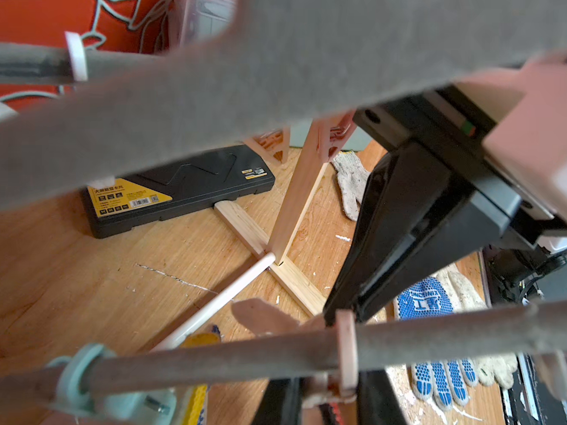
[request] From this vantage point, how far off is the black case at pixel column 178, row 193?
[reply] The camera is 41.0 cm from the black case at pixel column 178, row 193.
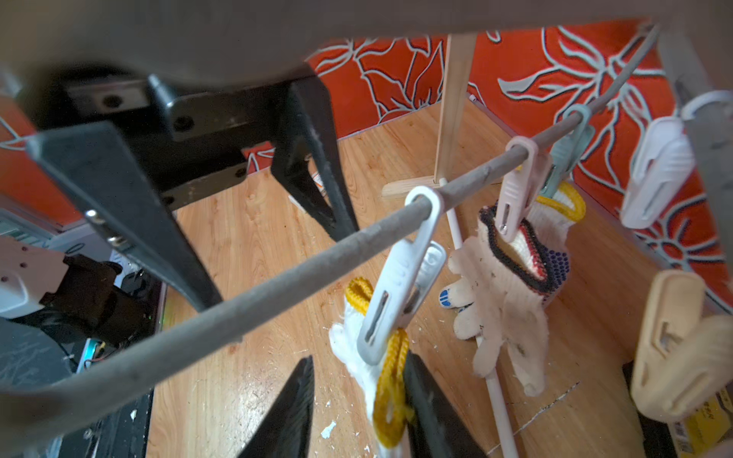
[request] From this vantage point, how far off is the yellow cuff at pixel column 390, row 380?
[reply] The camera is 8.7 cm from the yellow cuff at pixel column 390, row 380.
